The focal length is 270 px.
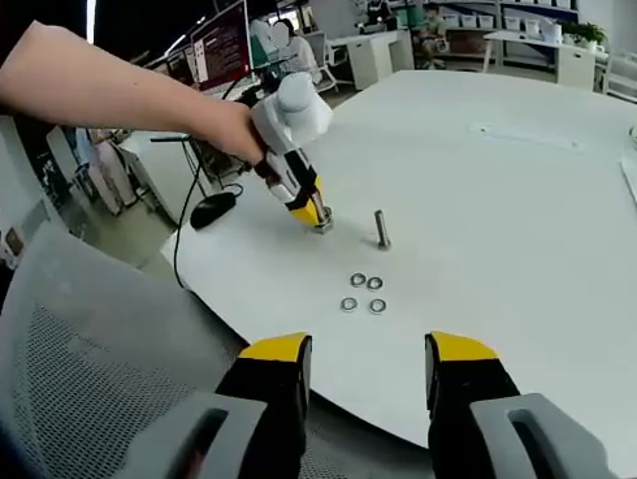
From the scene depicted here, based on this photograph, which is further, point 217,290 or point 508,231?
point 217,290

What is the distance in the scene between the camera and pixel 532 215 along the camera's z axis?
0.973 ft

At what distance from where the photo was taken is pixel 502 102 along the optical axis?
57.0cm

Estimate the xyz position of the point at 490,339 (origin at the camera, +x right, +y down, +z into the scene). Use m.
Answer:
(0.166, 0.104, 0.219)

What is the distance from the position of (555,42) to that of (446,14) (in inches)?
119.41

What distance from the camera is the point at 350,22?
3.964 metres

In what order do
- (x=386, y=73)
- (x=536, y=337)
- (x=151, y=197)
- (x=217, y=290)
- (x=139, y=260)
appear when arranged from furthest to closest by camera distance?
1. (x=386, y=73)
2. (x=151, y=197)
3. (x=139, y=260)
4. (x=217, y=290)
5. (x=536, y=337)

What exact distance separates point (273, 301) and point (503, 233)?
31.5 cm

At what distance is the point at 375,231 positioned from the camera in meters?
0.379

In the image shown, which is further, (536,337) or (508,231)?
(508,231)

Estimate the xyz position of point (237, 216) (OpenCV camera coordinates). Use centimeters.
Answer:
(-16.1, -4.2, 52.3)

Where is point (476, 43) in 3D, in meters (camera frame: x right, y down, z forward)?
(2.811, -3.591, 3.413)

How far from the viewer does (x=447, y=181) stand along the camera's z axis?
405 mm

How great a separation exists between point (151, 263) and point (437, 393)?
7.583 ft

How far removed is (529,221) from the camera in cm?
29.2

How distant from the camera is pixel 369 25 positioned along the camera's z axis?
11.924 feet

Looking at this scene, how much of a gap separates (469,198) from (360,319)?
0.807 feet

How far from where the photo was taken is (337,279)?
341 mm

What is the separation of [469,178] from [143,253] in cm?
248.0

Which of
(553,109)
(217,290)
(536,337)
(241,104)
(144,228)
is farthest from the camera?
(144,228)

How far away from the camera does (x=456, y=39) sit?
361.6 centimetres

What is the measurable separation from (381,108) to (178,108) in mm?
638

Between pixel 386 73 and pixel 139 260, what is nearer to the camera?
pixel 139 260
